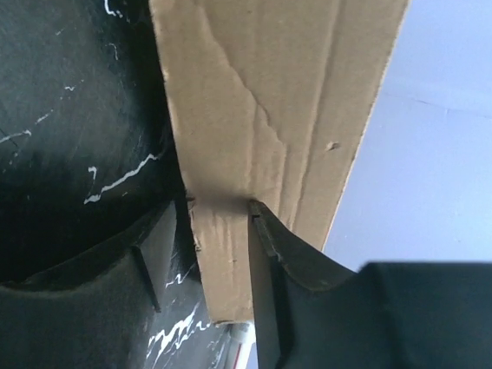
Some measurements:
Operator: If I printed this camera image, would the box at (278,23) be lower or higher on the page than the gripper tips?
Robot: higher
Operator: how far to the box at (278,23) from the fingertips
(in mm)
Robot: 84
